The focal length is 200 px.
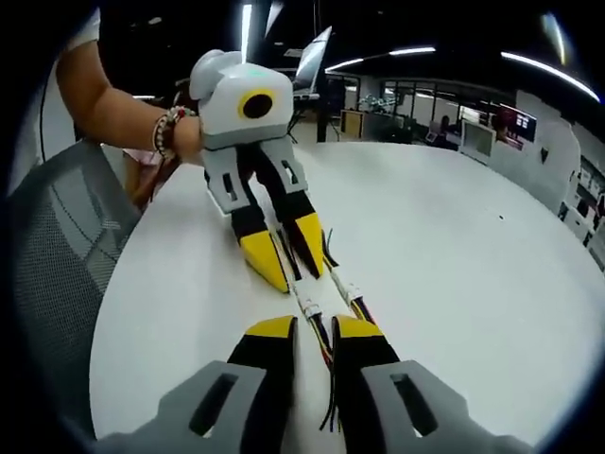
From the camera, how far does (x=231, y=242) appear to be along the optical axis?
0.192 m

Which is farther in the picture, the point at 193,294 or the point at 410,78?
the point at 410,78

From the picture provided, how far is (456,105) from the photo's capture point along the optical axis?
10.551ft

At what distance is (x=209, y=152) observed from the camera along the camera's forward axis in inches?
5.68

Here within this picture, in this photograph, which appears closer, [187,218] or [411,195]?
[187,218]

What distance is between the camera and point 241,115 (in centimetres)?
12.2

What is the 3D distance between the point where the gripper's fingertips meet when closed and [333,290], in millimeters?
22

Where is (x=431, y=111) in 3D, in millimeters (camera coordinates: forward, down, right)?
(3893, -3179, 3240)

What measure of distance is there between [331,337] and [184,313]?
0.110m

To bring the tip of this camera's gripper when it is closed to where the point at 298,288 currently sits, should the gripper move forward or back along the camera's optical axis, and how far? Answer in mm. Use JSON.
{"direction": "forward", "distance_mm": 21}

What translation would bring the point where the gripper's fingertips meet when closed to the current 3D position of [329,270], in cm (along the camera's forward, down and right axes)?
(3.5, -2.2, 0.5)

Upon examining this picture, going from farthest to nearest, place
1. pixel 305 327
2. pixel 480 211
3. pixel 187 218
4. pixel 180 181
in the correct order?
pixel 180 181 > pixel 480 211 > pixel 187 218 > pixel 305 327

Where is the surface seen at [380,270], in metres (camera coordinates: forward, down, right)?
(0.164, 0.035, 0.061)

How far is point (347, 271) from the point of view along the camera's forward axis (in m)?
0.163

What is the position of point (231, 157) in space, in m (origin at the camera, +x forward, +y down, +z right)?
(0.150, -0.061, -0.066)

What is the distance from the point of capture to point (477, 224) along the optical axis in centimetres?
22.5

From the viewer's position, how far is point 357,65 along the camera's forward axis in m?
4.383

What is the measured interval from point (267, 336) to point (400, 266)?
0.131m

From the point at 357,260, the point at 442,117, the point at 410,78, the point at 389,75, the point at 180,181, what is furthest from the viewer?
the point at 389,75

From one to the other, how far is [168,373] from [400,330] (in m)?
0.162

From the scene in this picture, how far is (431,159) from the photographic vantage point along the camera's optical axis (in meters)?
0.529

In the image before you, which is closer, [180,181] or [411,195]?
[411,195]

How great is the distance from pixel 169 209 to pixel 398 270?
31.3 cm

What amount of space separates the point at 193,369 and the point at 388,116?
17.964ft

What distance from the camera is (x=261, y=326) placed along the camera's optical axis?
9.7 centimetres

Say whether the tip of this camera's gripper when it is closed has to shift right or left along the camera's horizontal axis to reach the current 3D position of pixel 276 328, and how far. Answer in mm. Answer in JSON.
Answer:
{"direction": "left", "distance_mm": 29}

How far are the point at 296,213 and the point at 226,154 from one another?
0.257 ft
